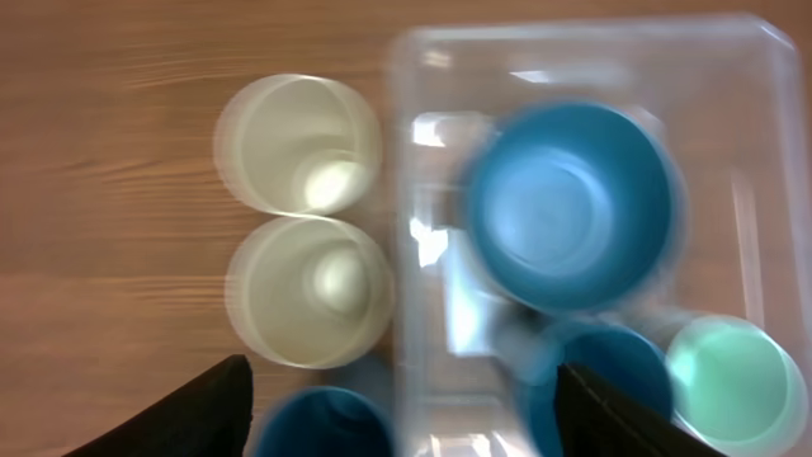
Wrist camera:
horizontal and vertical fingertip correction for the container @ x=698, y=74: Right by 244 millimeters, up by 39 millimeters.
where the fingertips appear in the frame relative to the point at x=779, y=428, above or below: Above.
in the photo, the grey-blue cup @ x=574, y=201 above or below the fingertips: Above.
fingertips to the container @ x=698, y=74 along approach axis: 295 millimeters.
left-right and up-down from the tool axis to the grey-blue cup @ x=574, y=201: Right by 152 millimeters, down by 70 millimeters.
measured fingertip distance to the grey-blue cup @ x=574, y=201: 325 millimeters.
